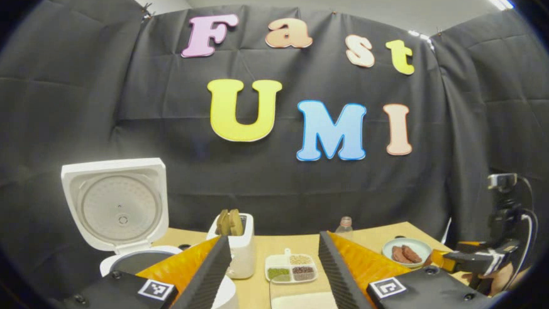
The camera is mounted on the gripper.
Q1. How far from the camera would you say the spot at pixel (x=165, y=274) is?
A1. 79 mm.

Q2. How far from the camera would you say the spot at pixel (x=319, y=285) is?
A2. 487 mm.

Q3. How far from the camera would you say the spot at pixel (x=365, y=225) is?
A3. 993 mm.

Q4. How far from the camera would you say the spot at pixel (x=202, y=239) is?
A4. 791 mm.

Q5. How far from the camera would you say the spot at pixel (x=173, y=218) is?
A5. 921 mm.

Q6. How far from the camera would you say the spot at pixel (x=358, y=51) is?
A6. 923 mm.

